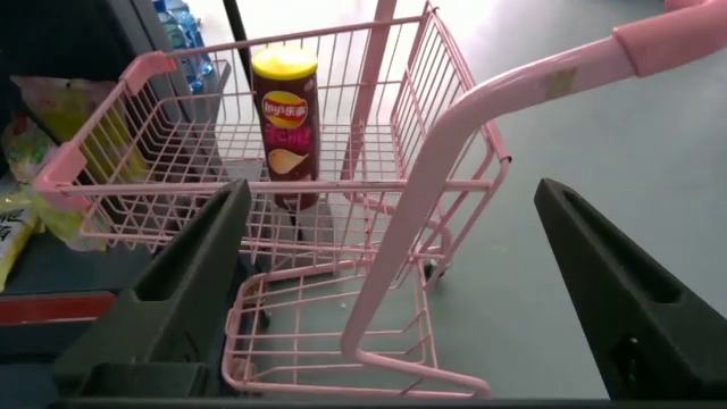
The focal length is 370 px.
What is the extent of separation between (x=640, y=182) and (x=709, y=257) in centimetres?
33.2

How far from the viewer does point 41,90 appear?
54.1cm

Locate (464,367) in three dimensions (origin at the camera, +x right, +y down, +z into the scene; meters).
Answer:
(0.254, 0.405, 0.920)

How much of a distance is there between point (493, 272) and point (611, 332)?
104.7 cm

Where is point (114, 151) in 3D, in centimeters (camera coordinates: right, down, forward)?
(-36.9, -7.8, 55.6)

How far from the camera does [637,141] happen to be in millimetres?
1518

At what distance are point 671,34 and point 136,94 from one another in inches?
23.06

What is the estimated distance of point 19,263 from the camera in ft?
1.788

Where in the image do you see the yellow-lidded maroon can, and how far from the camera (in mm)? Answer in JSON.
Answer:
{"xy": [286, 125], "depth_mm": 408}

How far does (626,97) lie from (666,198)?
650 millimetres

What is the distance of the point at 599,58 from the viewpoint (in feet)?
0.712

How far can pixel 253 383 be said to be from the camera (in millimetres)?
769

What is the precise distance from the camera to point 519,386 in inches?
34.99

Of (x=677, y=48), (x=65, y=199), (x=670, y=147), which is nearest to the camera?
(x=677, y=48)

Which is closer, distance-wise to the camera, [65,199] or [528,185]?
[65,199]

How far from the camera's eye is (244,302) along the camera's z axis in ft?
3.088

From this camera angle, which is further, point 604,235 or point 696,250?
point 696,250

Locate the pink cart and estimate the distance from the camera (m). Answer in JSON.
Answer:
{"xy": [500, 97], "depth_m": 0.234}

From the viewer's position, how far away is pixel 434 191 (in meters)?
0.287
